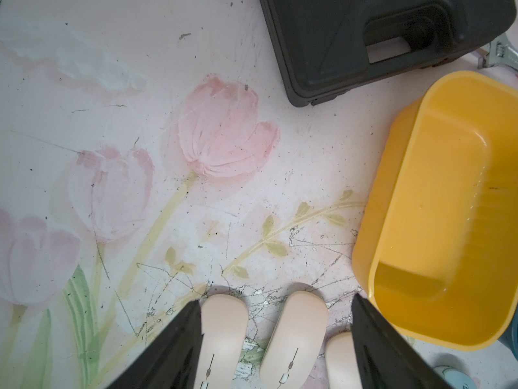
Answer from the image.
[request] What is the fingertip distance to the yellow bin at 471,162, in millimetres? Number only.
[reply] 314
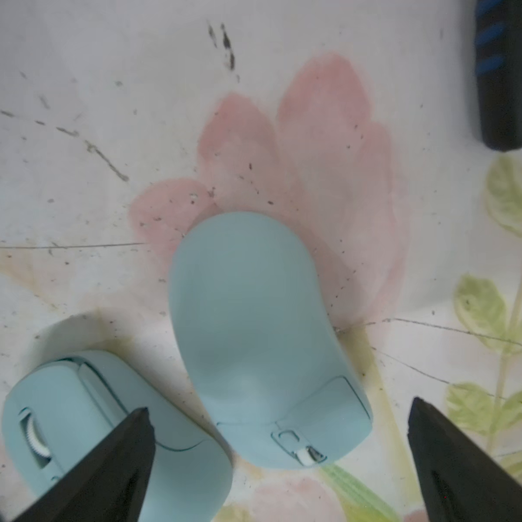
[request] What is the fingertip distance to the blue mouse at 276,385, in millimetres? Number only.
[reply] 12
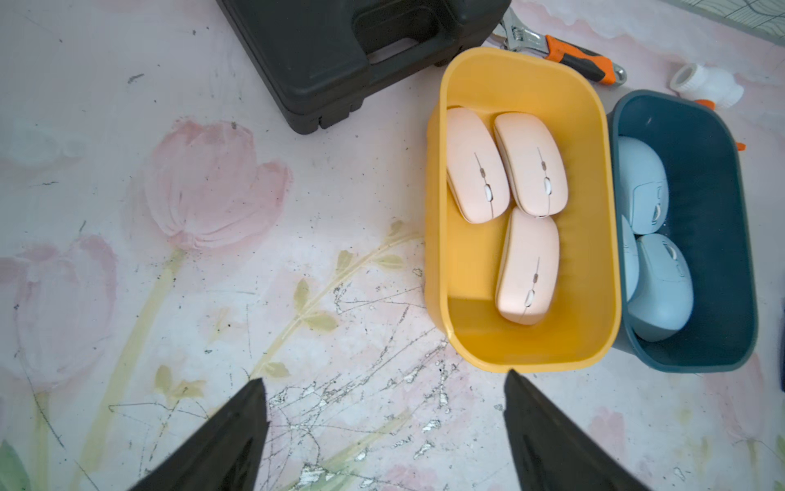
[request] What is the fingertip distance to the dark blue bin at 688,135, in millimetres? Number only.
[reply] 424
